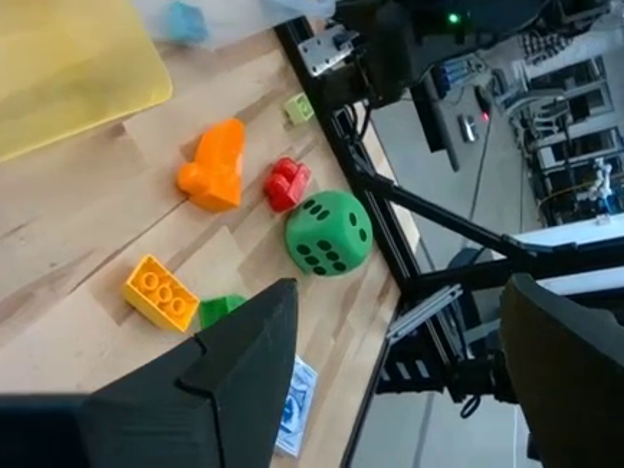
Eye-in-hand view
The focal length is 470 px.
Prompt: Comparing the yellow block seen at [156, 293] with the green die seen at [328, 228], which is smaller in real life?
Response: The yellow block

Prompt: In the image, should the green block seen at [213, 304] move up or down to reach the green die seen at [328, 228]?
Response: Up

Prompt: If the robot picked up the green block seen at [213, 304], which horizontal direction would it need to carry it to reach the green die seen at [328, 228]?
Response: Right

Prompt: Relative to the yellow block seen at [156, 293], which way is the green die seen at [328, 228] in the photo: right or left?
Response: Right

